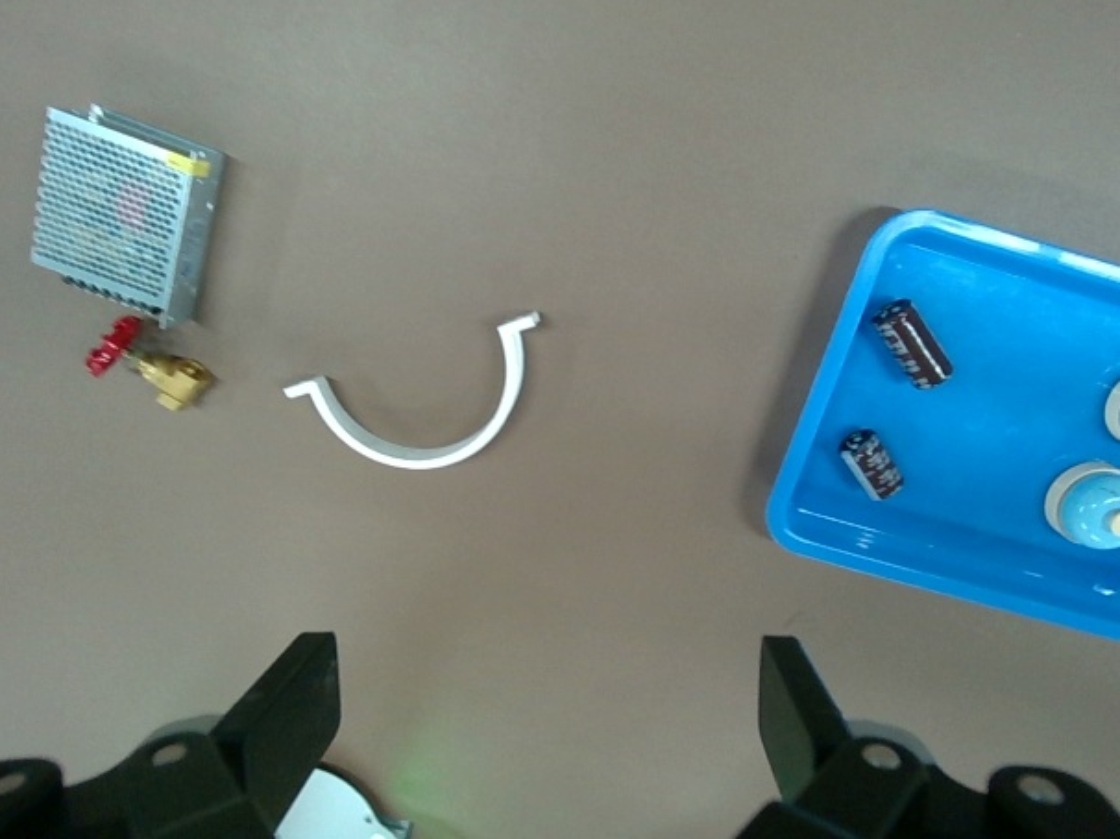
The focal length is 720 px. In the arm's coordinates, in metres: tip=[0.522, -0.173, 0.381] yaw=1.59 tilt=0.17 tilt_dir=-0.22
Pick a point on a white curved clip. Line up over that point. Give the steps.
White curved clip: at (385, 451)
Where the gripper would land: (600, 354)
Gap right in the picture ≈ -0.167 m
Gap up in the picture ≈ -0.073 m
Picture right, in the arm's axes = (cos(yaw), sin(yaw)) = (cos(1.59), sin(1.59)) = (-0.019, 1.000)
Picture up, in the arm's axes = (-sin(yaw), cos(yaw)) = (-1.000, -0.019)
Move = gap right × picture right + gap up × picture up = -0.167 × (-0.019, 1.000) + (-0.073) × (-1.000, -0.019) = (0.076, -0.166) m
Target = tip + move = (0.522, -0.173) + (0.076, -0.166) = (0.598, -0.339) m
Length of the move = √(0.076² + (-0.166)²) = 0.183 m
Lined up before moving (within 0.02 m)? 0.183 ≥ 0.02, so no
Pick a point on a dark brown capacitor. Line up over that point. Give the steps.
Dark brown capacitor: at (897, 322)
Where the gripper would land: (600, 354)
Gap right in the picture ≈ 0.207 m
Gap up in the picture ≈ 0.026 m
Picture right, in the arm's axes = (cos(yaw), sin(yaw)) = (cos(1.59), sin(1.59)) = (-0.019, 1.000)
Picture up, in the arm's axes = (-sin(yaw), cos(yaw)) = (-1.000, -0.019)
Move = gap right × picture right + gap up × picture up = 0.207 × (-0.019, 1.000) + 0.026 × (-1.000, -0.019) = (-0.030, 0.207) m
Target = tip + move = (0.522, -0.173) + (-0.030, 0.207) = (0.492, 0.034) m
Length of the move = √((-0.030)² + 0.207²) = 0.209 m
Lined up before moving (within 0.02 m)? 0.209 ≥ 0.02, so no
